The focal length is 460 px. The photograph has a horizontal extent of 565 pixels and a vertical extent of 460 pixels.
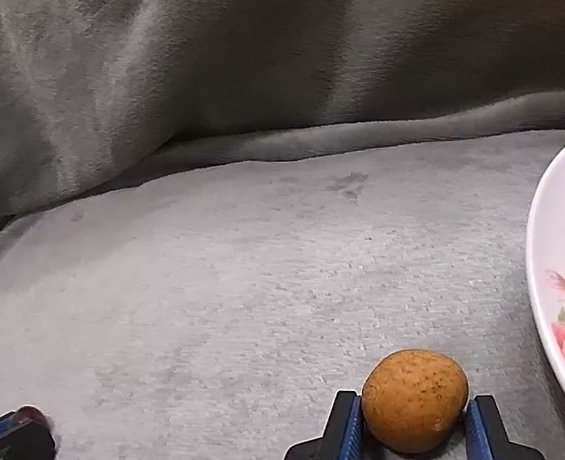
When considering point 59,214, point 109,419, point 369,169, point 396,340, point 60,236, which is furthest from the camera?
point 59,214

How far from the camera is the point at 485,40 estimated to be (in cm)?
18.5

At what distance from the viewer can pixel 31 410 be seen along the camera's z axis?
172 mm

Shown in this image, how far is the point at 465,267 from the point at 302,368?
66 millimetres

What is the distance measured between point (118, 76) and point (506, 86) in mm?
201

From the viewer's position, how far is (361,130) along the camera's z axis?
233 mm

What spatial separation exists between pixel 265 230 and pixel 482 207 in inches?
3.65

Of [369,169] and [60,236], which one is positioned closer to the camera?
[369,169]

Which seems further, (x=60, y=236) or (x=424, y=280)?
(x=60, y=236)

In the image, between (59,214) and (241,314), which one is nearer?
(241,314)

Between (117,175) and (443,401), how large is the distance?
0.26 metres

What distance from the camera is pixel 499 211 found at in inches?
6.37

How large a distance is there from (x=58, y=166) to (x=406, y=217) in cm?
25.2

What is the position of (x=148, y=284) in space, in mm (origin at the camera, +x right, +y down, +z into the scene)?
(-64, 23, 210)

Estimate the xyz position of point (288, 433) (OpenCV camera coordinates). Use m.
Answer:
(0.000, 0.061, 0.131)

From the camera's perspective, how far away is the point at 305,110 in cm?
25.2

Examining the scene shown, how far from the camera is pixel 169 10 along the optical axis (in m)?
0.20

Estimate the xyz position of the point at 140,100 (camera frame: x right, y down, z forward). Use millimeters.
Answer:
(-81, -71, 240)

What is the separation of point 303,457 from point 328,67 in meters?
0.19

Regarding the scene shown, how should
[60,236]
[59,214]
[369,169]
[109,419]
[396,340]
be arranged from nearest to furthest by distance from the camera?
1. [396,340]
2. [109,419]
3. [369,169]
4. [60,236]
5. [59,214]

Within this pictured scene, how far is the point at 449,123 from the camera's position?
21.5cm

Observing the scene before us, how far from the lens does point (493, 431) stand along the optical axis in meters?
0.09

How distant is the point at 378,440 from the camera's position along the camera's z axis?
118 mm
